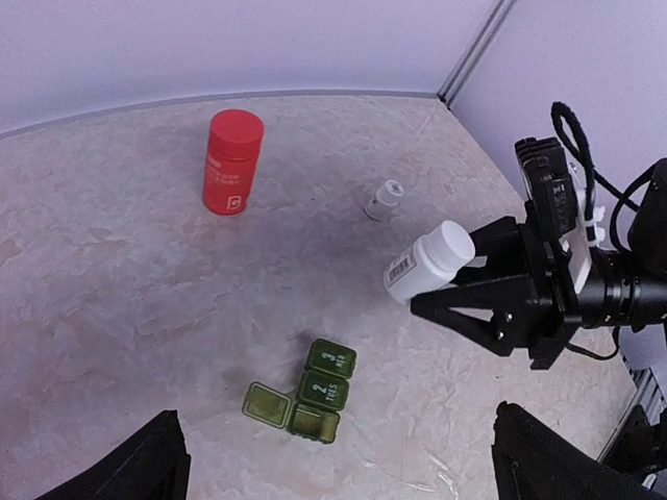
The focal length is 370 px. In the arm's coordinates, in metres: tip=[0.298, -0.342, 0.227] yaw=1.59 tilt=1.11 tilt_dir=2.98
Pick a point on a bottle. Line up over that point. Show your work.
Bottle: at (429, 265)
Spot straight below the gripper: (248, 461)
Error right in the image ≈ 0.078 m
Error up in the image ≈ 0.105 m
Image right, in the arm's axes = (cos(yaw), sin(yaw)) = (cos(1.59), sin(1.59)) = (-0.019, 1.000)
Image up, in the arm's axes = (-sin(yaw), cos(yaw)) = (-1.000, -0.019)
Move = error right × image right + error up × image up = 0.078 × (-0.019, 1.000) + 0.105 × (-1.000, -0.019) = (-0.106, 0.076) m
New position = tip + move = (0.298, -0.342) + (-0.106, 0.076) = (0.192, -0.266) m
Distance to move = √((-0.106)² + 0.076²) = 0.130 m
Already lined up (within 0.02 m)? 0.130 ≥ 0.02, so no
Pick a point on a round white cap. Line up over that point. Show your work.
Round white cap: at (448, 244)
Spot straight below the gripper: (248, 461)
Error right in the image ≈ 0.083 m
Error up in the image ≈ 0.110 m
Image right, in the arm's axes = (cos(yaw), sin(yaw)) = (cos(1.59), sin(1.59)) = (-0.019, 1.000)
Image up, in the arm's axes = (-sin(yaw), cos(yaw)) = (-1.000, -0.019)
Move = error right × image right + error up × image up = 0.083 × (-0.019, 1.000) + 0.110 × (-1.000, -0.019) = (-0.112, 0.081) m
New position = tip + move = (0.298, -0.342) + (-0.112, 0.081) = (0.186, -0.261) m
Distance to move = √((-0.112)² + 0.081²) = 0.138 m
Already lined up (within 0.02 m)? 0.138 ≥ 0.02, so no
